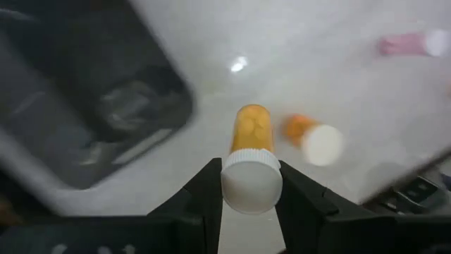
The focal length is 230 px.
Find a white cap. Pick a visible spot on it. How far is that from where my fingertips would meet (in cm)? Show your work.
Where the fingertips would meet: at (248, 169), depth ~ 11.0 cm
White cap: at (251, 176), depth ~ 8.9 cm
Forward = object depth - fingertip depth = 8.9 - 11.0 = -2.1 cm
Right of the fingertips ~ -0.1 cm
Down from the fingertips ~ -0.1 cm
Distance = sqrt(forward**2 + right**2 + down**2) = sqrt((-2.1)**2 + (-0.1)**2 + (-0.1)**2) = 2.1 cm
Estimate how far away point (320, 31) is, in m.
0.280
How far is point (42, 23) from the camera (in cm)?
23.0
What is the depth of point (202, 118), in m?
0.293
